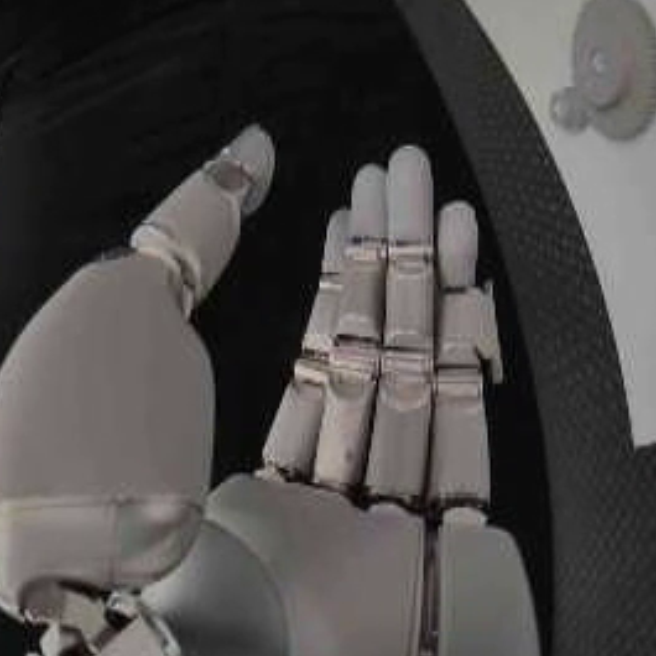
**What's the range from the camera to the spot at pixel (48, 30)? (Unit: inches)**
37.6

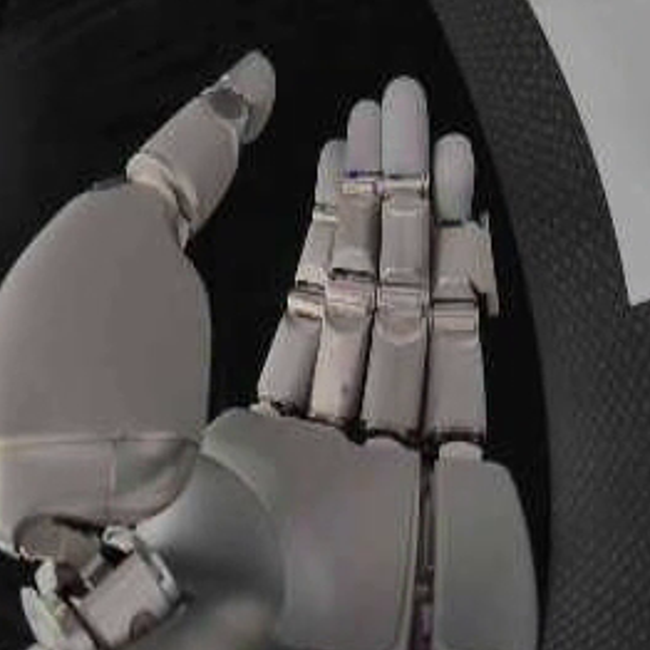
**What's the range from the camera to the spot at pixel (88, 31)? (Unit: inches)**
31.2

